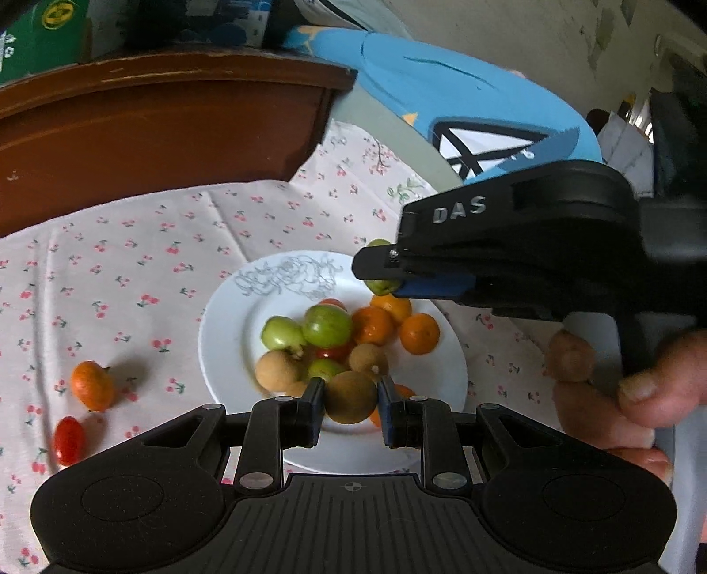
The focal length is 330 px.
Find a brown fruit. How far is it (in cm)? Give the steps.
Position in the image: (349, 393)
Edges: (351, 371), (351, 423)
Apparent size = 423 − 371 = 52 px
True size ≈ 2.4 cm
Depth = focal length × true size / apparent size = 330 × 2.4 / 52 = 15.2 cm
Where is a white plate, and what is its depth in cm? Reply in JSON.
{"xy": [283, 284], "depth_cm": 27.9}
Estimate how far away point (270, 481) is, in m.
0.060
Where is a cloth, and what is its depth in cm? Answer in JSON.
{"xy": [114, 285], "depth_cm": 22.6}
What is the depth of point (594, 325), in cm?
9.9
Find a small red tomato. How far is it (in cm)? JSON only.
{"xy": [337, 353], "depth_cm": 22.7}
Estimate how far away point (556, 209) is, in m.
0.073
